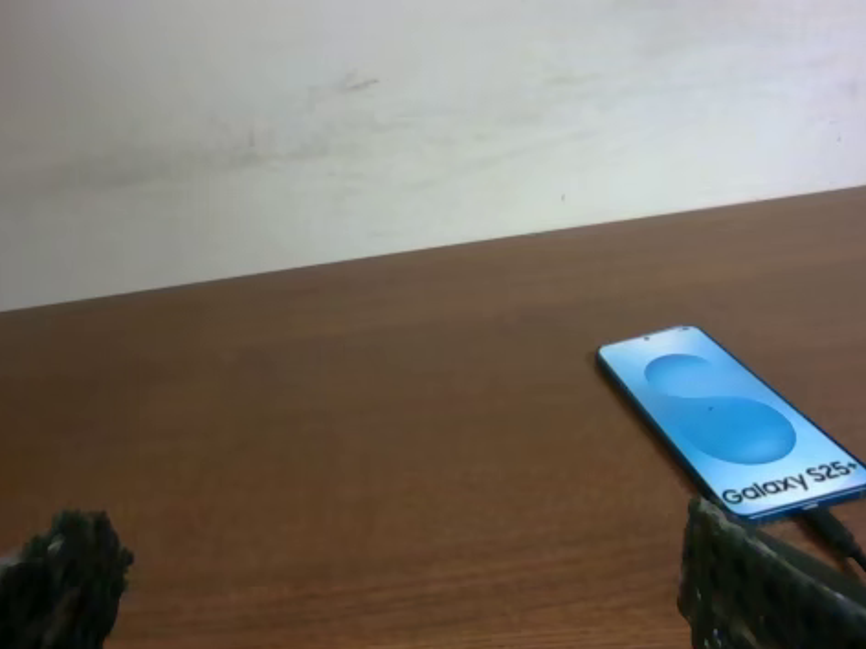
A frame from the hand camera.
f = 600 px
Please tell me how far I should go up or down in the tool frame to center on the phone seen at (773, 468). Down by 0.120 metres
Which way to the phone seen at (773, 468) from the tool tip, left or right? Right
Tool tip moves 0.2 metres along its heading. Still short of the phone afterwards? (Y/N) N
